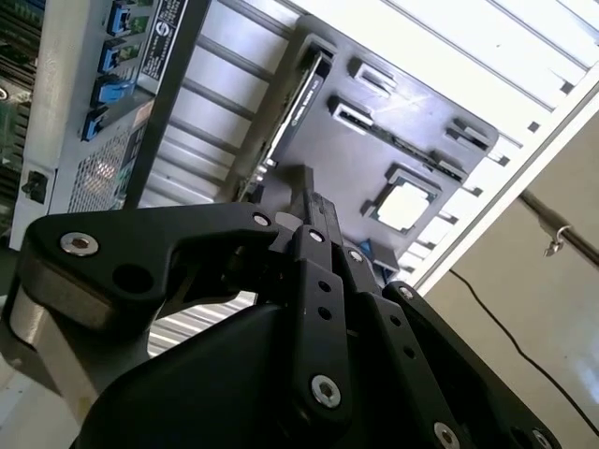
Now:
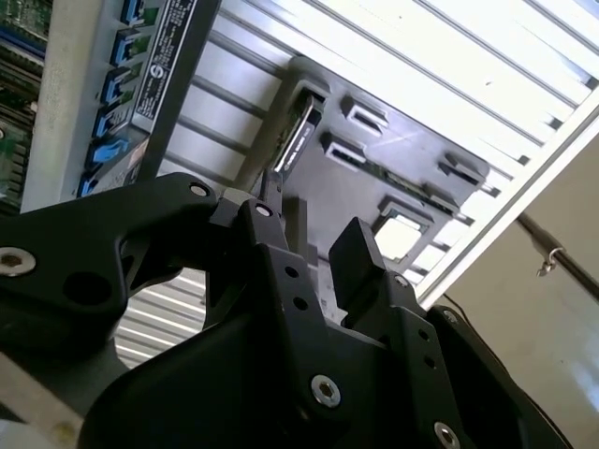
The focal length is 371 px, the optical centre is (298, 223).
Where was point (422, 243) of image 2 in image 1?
[430, 213]
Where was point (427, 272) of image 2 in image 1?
[434, 246]
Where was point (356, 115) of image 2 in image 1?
[364, 74]
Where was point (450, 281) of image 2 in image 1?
[457, 256]
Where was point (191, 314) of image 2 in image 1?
hidden
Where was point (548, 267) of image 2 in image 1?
[556, 247]
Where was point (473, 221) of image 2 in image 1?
[481, 191]
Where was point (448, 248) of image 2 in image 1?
[456, 220]
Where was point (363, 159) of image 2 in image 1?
[371, 122]
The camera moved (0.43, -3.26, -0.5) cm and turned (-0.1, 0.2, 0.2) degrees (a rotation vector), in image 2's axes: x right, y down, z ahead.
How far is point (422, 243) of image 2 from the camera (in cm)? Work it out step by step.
Match in image 1: (430, 213)
Lens distortion: small
Corrected for the turn = (430, 213) rotated by (0.1, -0.2, -0.2) degrees = (429, 212)
Parallax in y = 212 - 243 = -31 px
Pixels from centre = 212 - 223 = -11 px
Depth = (focal length * move down - pixels from centre * move ahead) / parallax = (371 * (-3.26) - (-11) * (-0.5)) / (-31) = (-1209.46 - 5.5) / (-31) = -1214.96 / (-31) = 39.2 cm
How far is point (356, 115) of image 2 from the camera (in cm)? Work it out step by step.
Match in image 1: (364, 74)
Lens distortion: small
Corrected for the turn = (364, 74) rotated by (0.1, -0.2, -0.2) degrees = (362, 73)
Parallax in y = 73 - 115 = -42 px
Pixels from centre = 73 - 223 = -150 px
Depth = (focal length * move down - pixels from centre * move ahead) / parallax = (371 * (-3.26) - (-150) * (-0.5)) / (-42) = (-1209.46 - 75) / (-42) = -1284.46 / (-42) = 30.6 cm
